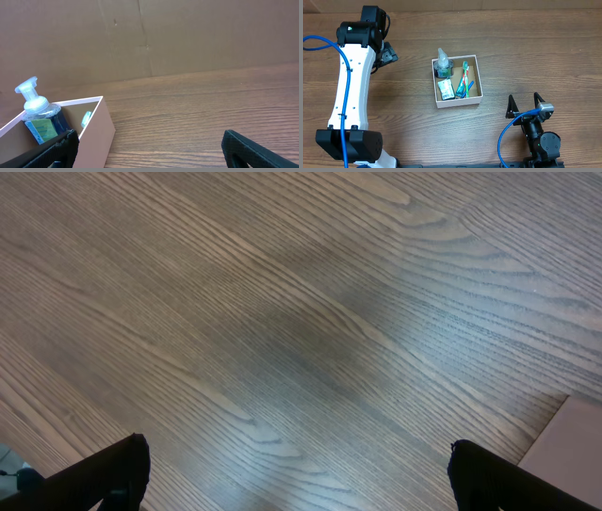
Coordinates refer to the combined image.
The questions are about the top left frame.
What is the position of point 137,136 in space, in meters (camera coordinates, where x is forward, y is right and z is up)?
(0.349, -0.024, -0.124)

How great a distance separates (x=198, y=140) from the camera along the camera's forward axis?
30.9 cm

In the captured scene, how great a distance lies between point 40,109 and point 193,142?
0.324 meters

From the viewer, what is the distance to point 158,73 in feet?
2.086

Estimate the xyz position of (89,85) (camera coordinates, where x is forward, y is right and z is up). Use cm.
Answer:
(68.2, -26.4, -1.0)

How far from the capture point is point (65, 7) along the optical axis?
55.8cm

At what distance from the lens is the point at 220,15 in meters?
0.511

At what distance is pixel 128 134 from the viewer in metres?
0.362

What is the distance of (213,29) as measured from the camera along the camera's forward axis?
53.4 centimetres

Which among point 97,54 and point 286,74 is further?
point 97,54

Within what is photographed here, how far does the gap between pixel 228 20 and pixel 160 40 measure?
24.3 cm

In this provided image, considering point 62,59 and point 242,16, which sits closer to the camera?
point 242,16

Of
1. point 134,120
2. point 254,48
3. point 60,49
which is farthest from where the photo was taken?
point 60,49

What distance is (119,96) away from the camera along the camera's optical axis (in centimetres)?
54.4

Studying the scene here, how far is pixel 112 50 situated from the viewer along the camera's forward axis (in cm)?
61.3

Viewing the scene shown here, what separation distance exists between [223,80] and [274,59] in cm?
22.9

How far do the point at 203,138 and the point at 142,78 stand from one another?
0.387m
